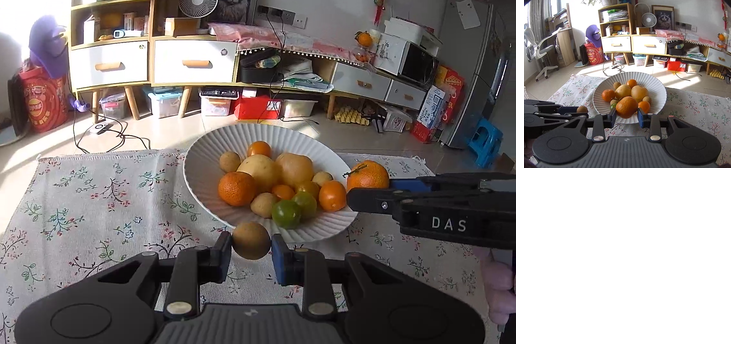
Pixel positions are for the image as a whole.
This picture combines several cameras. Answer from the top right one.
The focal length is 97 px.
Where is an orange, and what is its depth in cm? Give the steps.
Pixel: (627, 107)
Endpoints: (618, 115), (635, 99)
Span in the image = sqrt((635 - 618)^2 + (115 - 99)^2) = 23 px
True span ≈ 3.3 cm
Distance = focal length * true span / span in the image = 97 * 3.3 / 23 = 13.9 cm
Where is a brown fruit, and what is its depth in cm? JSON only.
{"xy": [582, 109], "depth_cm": 18.1}
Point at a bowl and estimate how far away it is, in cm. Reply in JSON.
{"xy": [656, 83], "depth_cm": 29.4}
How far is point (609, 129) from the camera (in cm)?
22.1
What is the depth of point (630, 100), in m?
0.135
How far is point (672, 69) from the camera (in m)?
1.043
